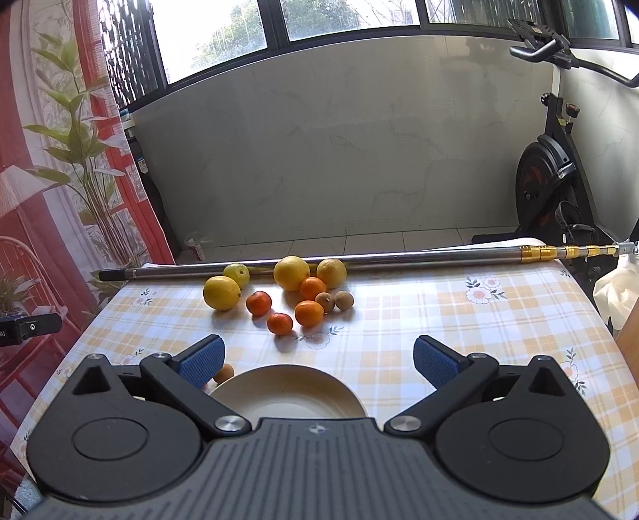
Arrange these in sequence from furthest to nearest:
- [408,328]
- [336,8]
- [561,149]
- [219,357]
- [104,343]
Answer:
[336,8] → [561,149] → [104,343] → [408,328] → [219,357]

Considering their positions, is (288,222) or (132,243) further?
(288,222)

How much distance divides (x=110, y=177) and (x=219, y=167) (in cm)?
72.6

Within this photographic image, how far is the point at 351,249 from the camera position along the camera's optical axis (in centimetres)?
148.7

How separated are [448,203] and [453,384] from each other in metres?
1.488

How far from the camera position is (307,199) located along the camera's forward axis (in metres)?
1.515

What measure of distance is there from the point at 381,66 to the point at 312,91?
0.335 meters

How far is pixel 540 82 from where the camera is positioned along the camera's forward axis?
0.908 m

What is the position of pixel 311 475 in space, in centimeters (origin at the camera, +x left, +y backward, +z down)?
(0.1, -4.2, 3.6)

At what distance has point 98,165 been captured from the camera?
30.33 inches

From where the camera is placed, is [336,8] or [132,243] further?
[336,8]

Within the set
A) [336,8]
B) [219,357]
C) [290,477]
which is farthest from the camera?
[336,8]

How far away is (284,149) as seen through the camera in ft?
4.531

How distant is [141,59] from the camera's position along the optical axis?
4.226ft

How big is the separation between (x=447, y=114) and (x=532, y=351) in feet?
3.945

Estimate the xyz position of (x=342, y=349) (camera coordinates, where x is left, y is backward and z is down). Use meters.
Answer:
(-0.032, -0.364, 0.108)

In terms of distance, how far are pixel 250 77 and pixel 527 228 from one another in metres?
1.430

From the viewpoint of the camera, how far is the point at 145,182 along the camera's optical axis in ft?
4.791

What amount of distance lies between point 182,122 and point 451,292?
1555mm

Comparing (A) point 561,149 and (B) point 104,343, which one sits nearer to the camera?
(B) point 104,343

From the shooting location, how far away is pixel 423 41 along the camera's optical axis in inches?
37.95

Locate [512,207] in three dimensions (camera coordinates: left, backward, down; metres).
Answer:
(-1.027, -1.301, -0.294)

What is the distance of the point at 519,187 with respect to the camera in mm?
1089
